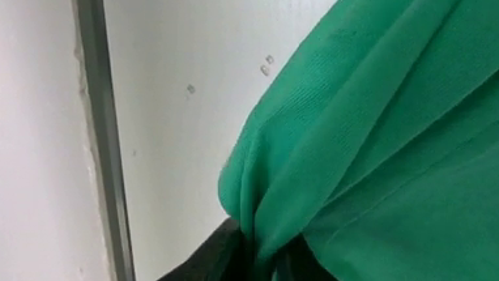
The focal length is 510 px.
aim check on the green fabric seen at [469, 140], tolerance 3 cm Answer: No.
Compute the distance along the gripper's forward axis from the finger tips to the green fabric seen at [469, 140]. Answer: 2.7 cm.
